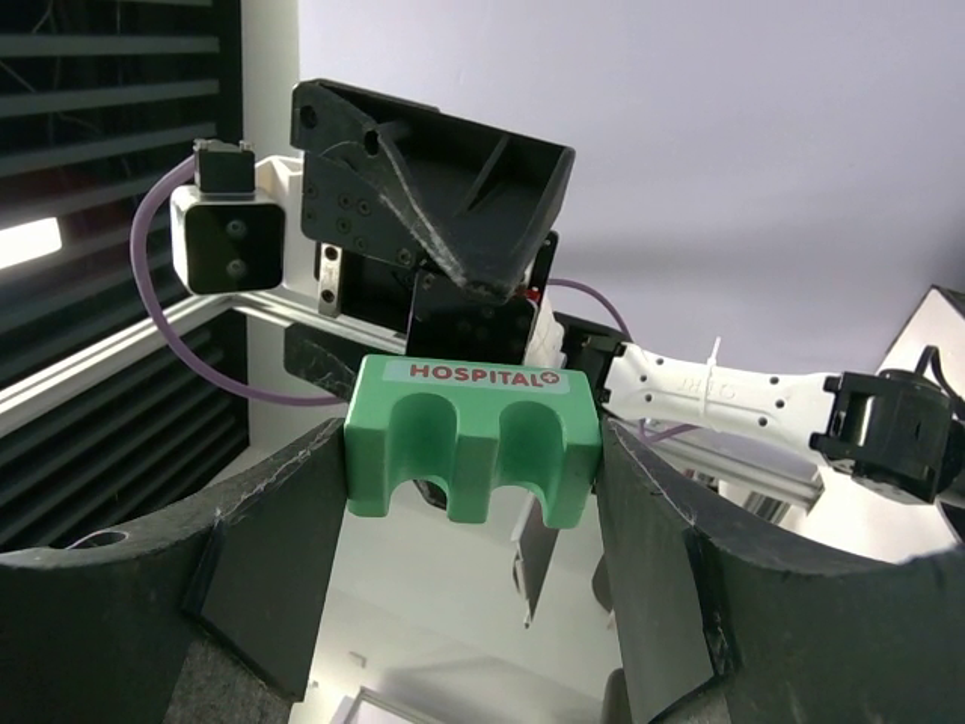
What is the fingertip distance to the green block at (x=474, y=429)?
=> 0.019 m
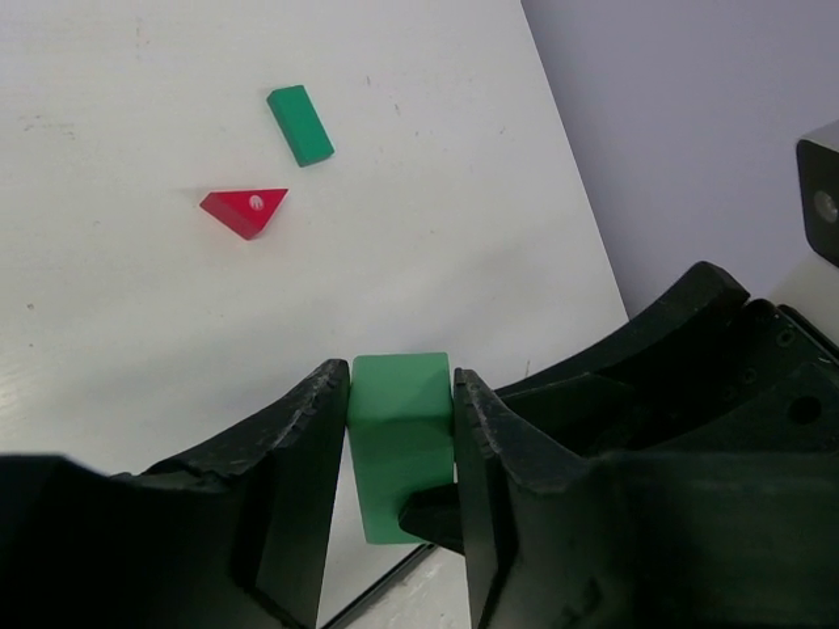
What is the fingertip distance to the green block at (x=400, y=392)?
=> 0.005 m
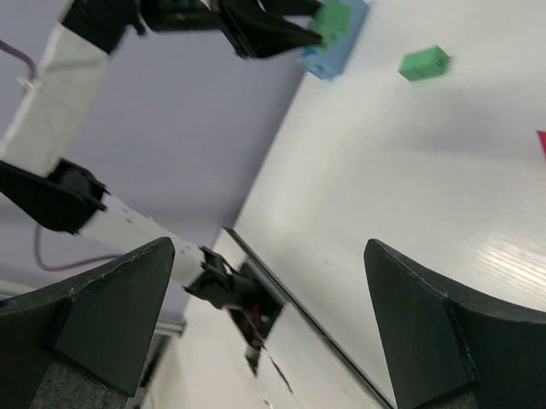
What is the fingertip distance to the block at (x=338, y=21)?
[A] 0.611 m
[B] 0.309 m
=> B
